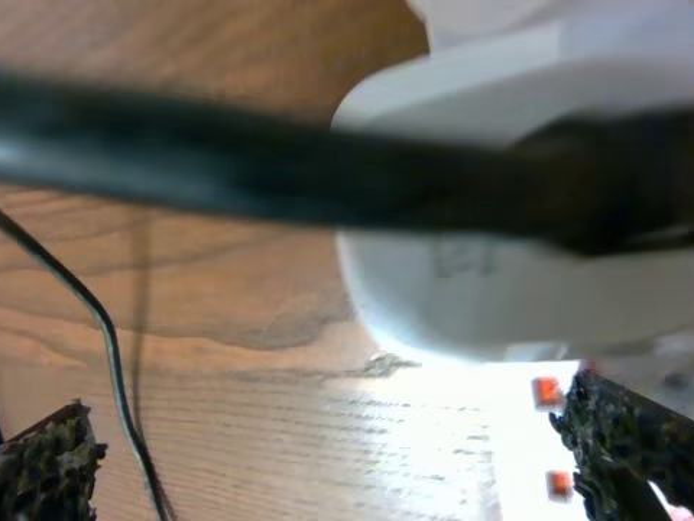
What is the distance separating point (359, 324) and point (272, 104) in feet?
0.24

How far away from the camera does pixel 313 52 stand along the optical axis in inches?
5.36

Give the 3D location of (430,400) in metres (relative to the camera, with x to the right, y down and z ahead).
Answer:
(0.025, 0.043, 0.146)

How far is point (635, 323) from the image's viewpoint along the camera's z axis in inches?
2.49

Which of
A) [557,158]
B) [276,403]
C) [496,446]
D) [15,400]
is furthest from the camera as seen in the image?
[15,400]

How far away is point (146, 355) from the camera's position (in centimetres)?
20.1

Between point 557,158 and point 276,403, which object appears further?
point 276,403

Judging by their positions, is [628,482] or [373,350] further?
[373,350]

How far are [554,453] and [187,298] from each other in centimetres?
13.6

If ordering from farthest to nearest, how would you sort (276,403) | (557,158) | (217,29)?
1. (276,403)
2. (217,29)
3. (557,158)

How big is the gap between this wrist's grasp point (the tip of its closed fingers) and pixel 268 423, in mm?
91

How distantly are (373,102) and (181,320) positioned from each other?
14.4 cm

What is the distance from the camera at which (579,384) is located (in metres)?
0.09

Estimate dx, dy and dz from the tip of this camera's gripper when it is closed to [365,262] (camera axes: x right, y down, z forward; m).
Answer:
(0.010, -0.034, -0.016)

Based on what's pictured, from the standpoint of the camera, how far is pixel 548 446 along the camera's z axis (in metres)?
0.11

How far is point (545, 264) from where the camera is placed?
0.214ft

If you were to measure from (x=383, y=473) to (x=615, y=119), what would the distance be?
0.451 feet

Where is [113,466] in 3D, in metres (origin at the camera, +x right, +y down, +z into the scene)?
(-0.122, 0.107, 0.235)

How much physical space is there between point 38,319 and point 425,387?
0.679ft

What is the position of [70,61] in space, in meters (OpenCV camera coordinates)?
(-0.112, -0.080, 0.180)

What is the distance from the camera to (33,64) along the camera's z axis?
190mm

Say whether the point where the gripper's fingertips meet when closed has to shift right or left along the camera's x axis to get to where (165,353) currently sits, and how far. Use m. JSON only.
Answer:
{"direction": "left", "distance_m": 0.071}

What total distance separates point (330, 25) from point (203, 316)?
11.3 cm

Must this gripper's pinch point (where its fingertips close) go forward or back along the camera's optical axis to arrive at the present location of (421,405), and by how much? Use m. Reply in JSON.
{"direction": "forward", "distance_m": 0.053}

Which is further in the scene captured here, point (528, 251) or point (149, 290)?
point (149, 290)

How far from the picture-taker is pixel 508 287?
68 mm

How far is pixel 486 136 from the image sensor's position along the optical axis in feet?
0.21
